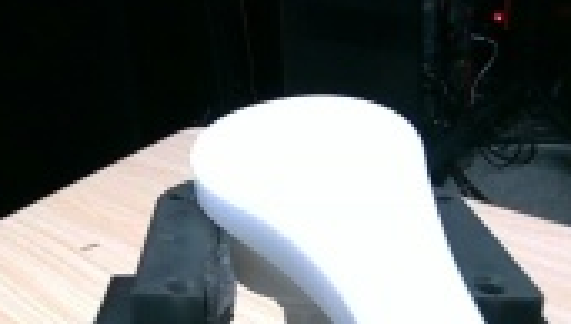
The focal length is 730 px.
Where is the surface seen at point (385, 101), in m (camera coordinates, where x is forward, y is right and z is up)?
(1.775, 0.238, 0.143)

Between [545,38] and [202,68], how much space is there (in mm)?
994

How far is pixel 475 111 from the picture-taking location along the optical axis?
2031mm

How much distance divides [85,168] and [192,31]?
0.399 m

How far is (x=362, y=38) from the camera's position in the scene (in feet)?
5.660

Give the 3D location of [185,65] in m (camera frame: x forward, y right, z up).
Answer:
(1.737, -0.241, 0.230)

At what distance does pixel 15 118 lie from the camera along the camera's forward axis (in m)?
1.474

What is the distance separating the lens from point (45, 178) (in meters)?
1.570

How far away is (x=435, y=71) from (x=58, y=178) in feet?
3.179

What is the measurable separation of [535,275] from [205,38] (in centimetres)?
123.3

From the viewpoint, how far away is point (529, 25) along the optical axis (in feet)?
6.798

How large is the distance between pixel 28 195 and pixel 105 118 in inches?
10.20

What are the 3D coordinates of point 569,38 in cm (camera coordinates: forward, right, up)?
(186.4, 70.4, 30.6)

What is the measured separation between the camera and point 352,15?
171.0 cm

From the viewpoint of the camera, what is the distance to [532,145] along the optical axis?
2.022 m

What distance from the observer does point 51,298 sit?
0.517m

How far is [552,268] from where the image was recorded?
49.4 cm
